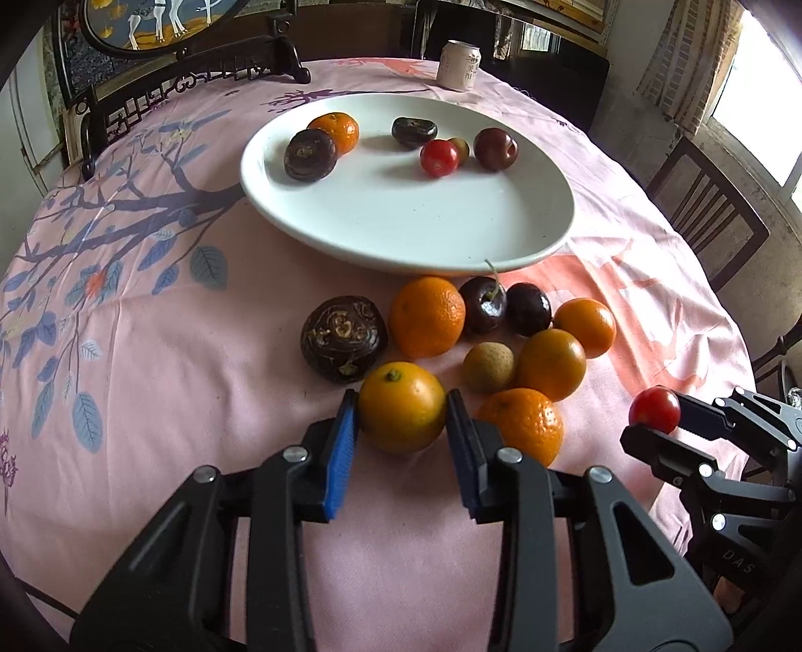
- I need to know which is nearer the camera, the yellow-orange citrus @ (402, 408) or the white plate @ (401, 216).
- The yellow-orange citrus
- Determine whether the yellow-orange citrus @ (402, 408) is narrower than 2.8 in. Reply YES or NO.
- YES
